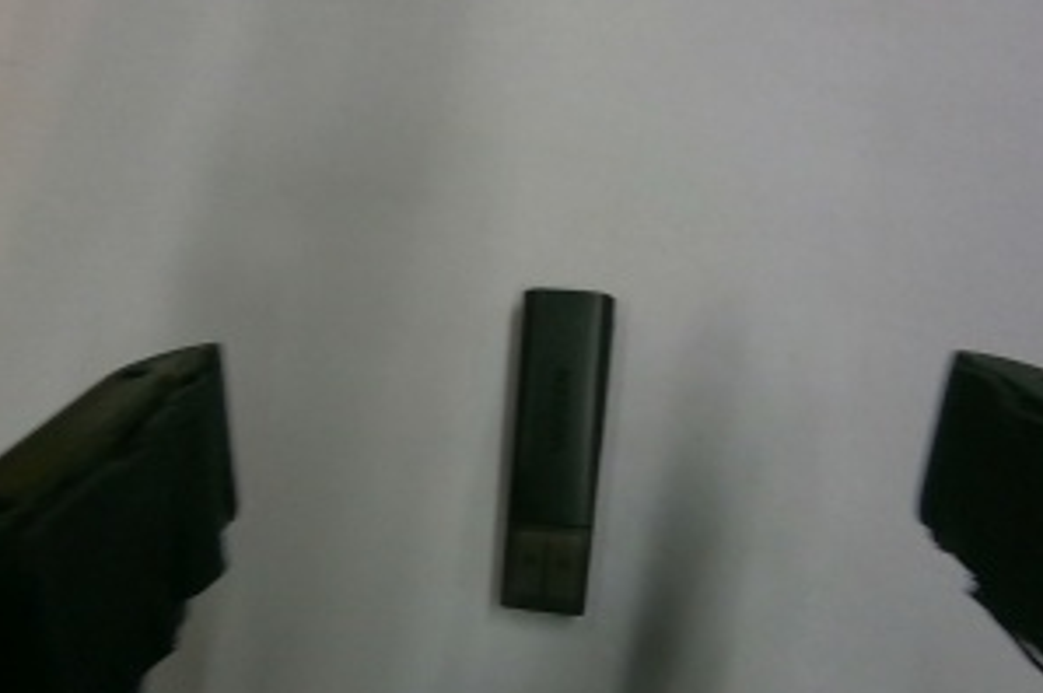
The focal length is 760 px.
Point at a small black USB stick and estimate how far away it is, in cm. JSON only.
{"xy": [558, 442], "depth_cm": 14.4}
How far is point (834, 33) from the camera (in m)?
0.164
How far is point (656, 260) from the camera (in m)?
0.157
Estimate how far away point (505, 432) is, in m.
0.153
